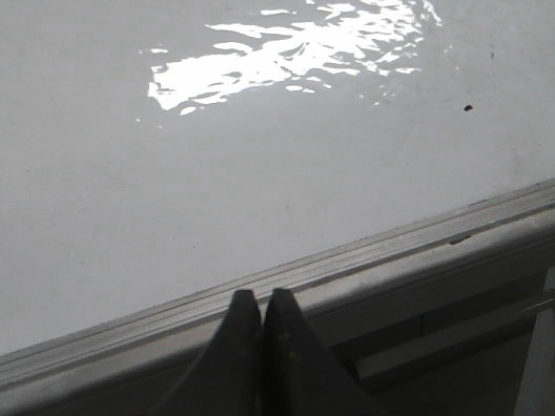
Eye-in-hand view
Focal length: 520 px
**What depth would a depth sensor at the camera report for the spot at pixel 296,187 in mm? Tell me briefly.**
Close to 193 mm.

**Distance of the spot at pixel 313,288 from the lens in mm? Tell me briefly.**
184 mm from the camera.

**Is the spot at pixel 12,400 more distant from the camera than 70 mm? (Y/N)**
Y.

